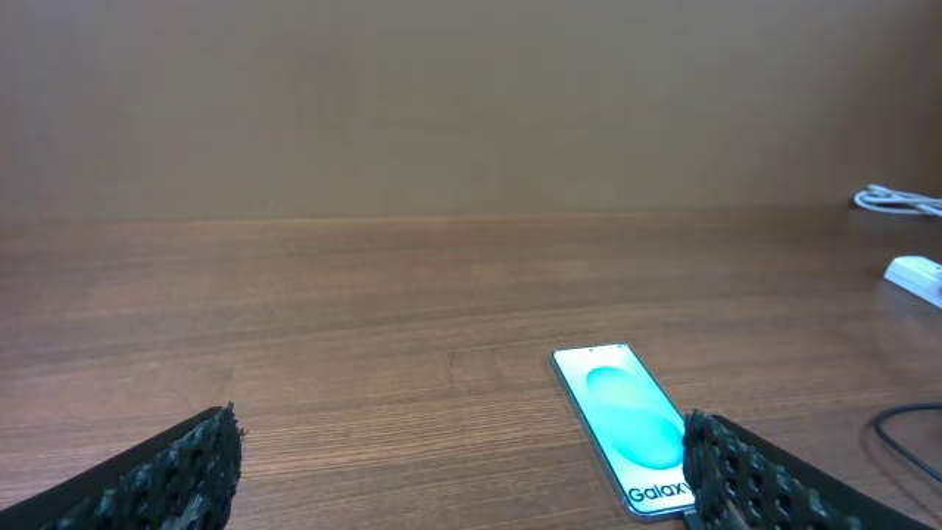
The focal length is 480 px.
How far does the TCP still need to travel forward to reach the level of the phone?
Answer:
17.7 centimeters
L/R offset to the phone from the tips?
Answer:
right 11.2 centimeters
